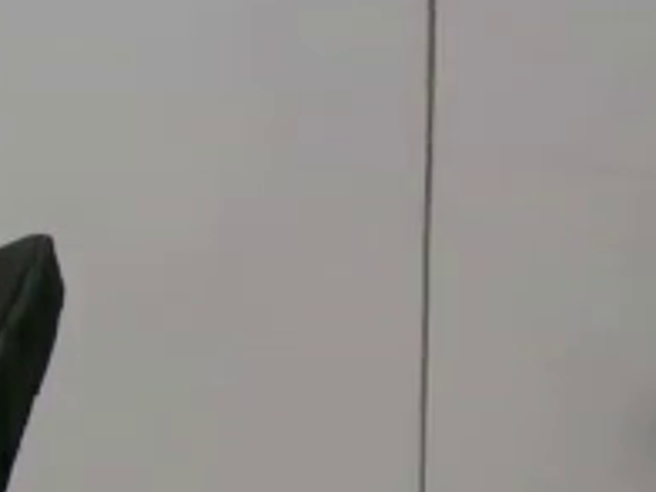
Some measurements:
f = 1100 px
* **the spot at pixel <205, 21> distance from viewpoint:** 0.539 meters
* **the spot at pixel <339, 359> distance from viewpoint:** 0.597 meters
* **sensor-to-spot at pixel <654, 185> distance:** 0.497 meters
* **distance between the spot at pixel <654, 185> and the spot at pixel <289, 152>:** 0.180 meters
